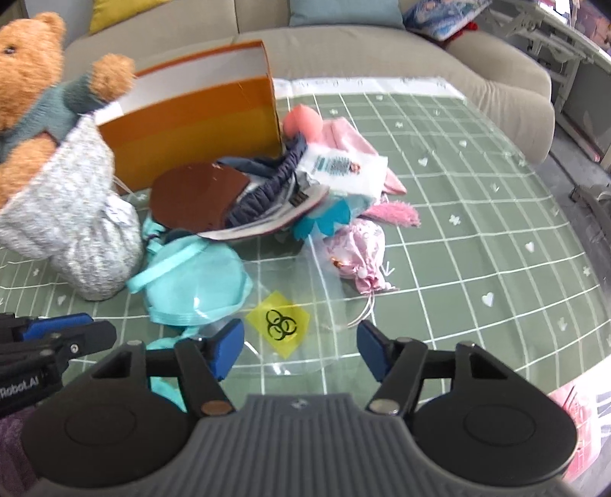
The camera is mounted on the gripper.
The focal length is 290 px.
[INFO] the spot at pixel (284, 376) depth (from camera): 20.5 centimeters
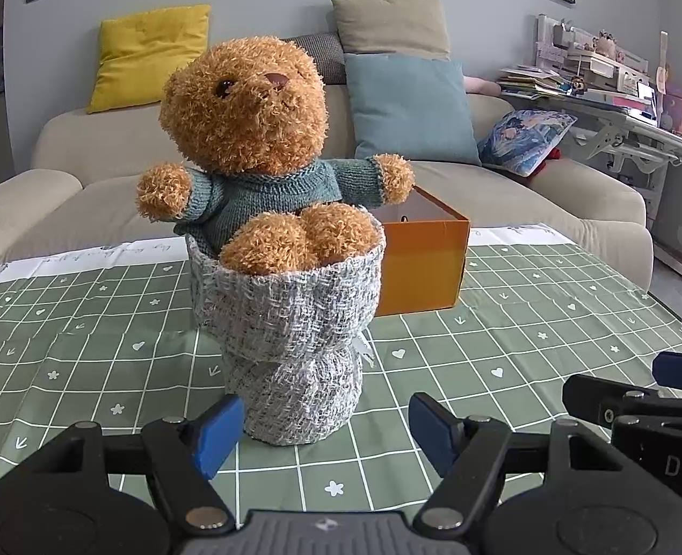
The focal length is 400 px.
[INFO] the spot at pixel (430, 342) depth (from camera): 41.9 centimeters
